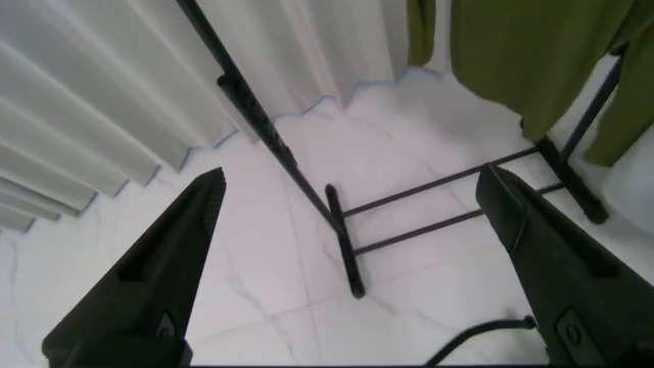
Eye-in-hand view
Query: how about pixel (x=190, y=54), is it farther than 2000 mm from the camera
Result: no
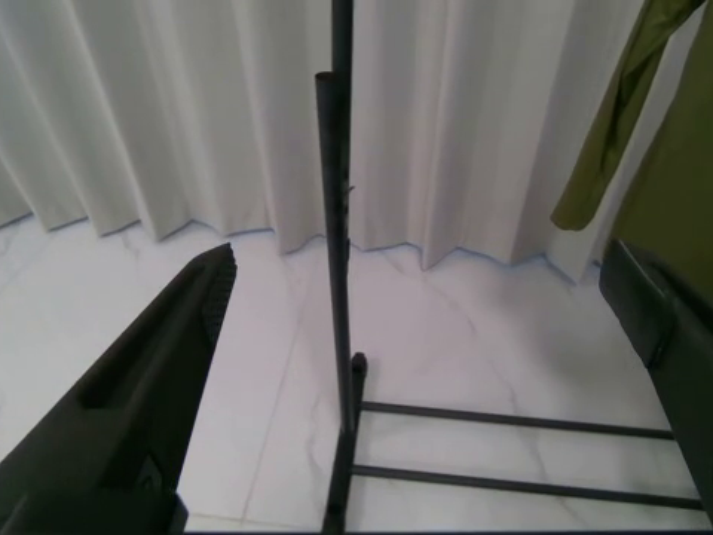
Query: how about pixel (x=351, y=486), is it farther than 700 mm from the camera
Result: yes
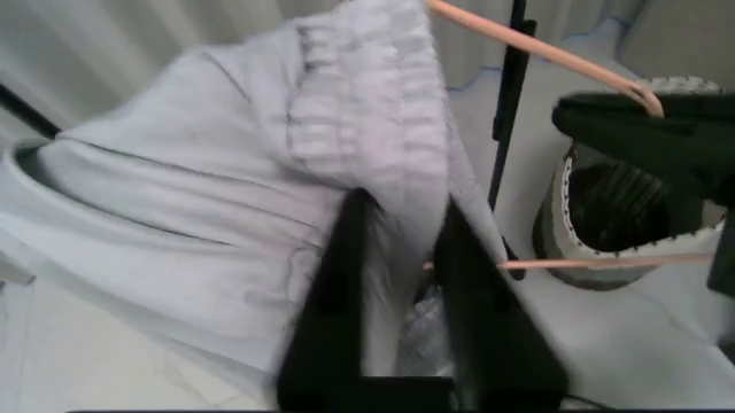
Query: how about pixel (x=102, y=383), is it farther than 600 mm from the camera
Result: yes
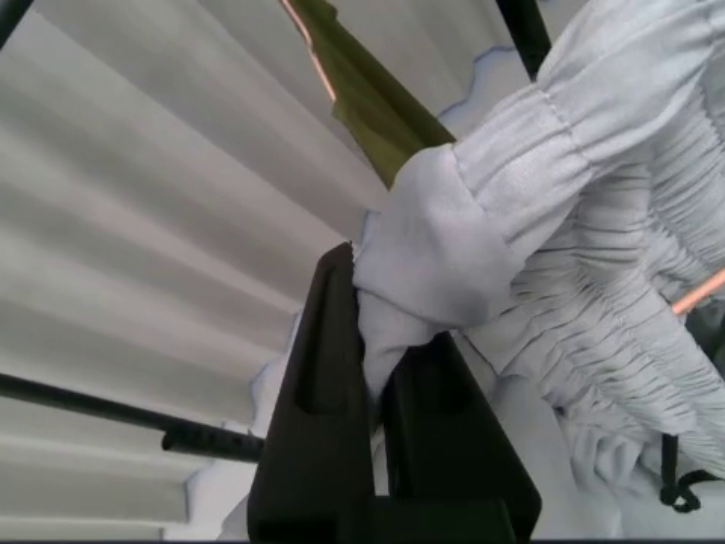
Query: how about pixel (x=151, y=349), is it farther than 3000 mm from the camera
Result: no
